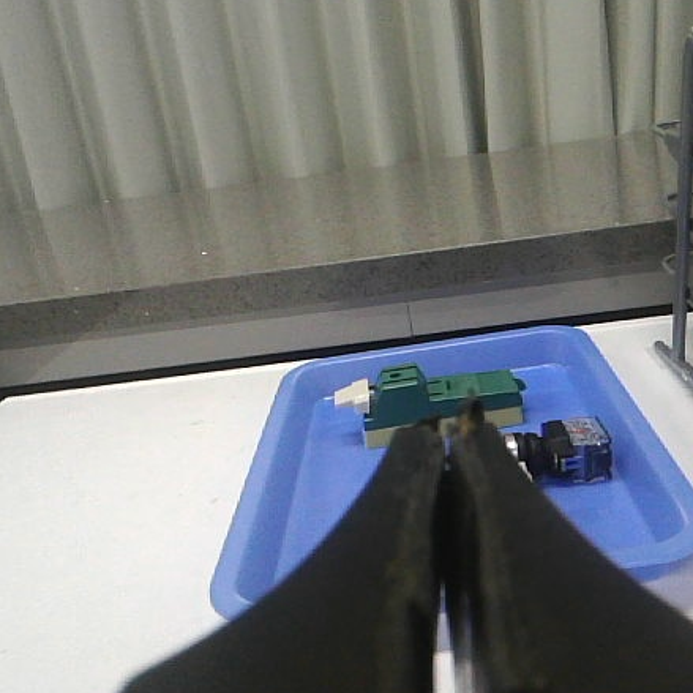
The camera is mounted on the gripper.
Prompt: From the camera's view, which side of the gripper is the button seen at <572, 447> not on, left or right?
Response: Left.

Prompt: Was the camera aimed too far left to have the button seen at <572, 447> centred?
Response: Yes.

